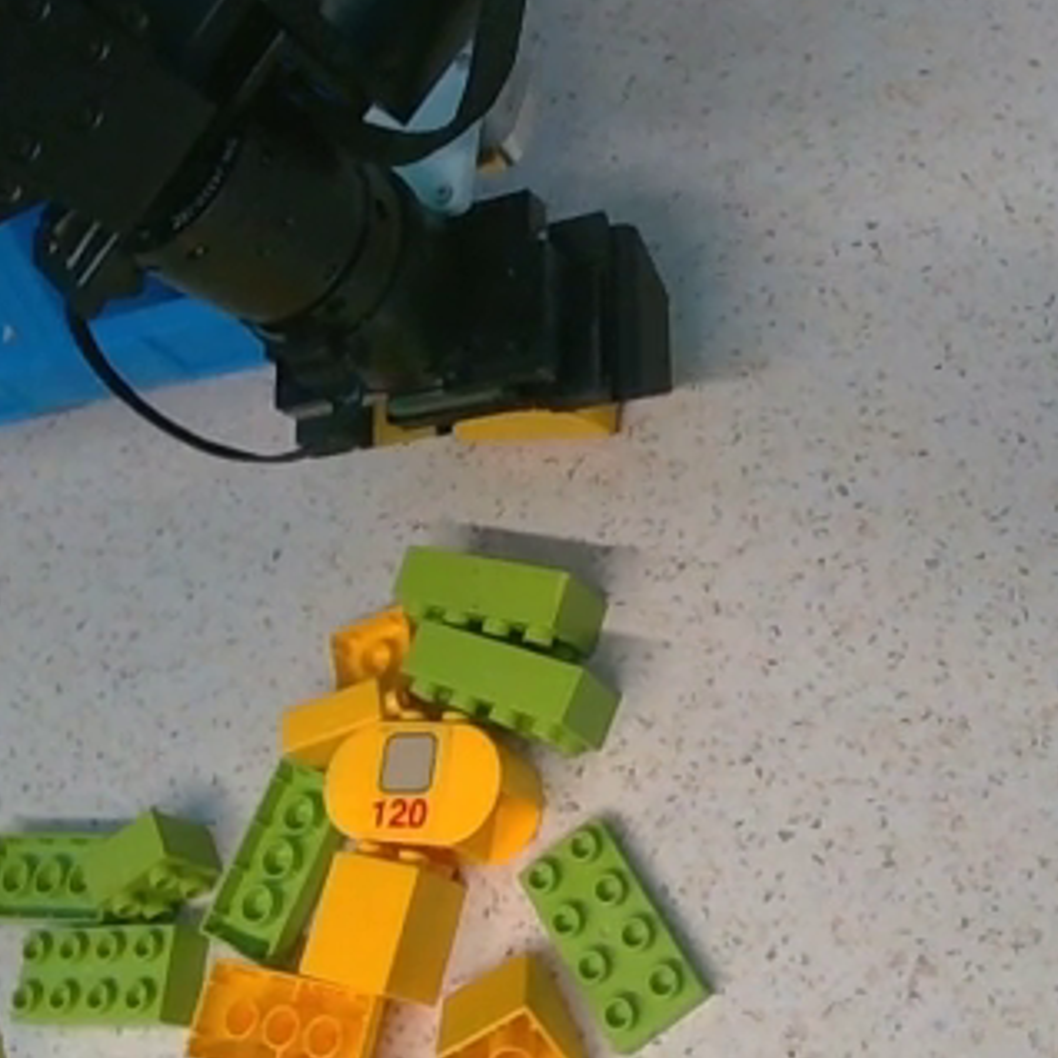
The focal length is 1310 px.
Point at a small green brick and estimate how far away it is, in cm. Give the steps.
Location: (553, 700)
Endpoints: (410, 648), (609, 722)
Apparent size = √((609 − 410)² + (722 − 648)²) = 212 px
True size ≈ 7.0 cm
Distance from the camera = focal length × true size ÷ apparent size = 1310 × 7.0 ÷ 212 = 43.3 cm
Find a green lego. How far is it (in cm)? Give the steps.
Location: (610, 933)
Endpoints: (554, 849), (667, 1029)
Apparent size = √((667 − 554)² + (1029 − 849)²) = 213 px
True size ≈ 6.4 cm
Distance from the camera = focal length × true size ÷ apparent size = 1310 × 6.4 ÷ 213 = 39.4 cm
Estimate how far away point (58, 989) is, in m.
0.434
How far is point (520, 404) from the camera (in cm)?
39.0
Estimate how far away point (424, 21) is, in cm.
30.4
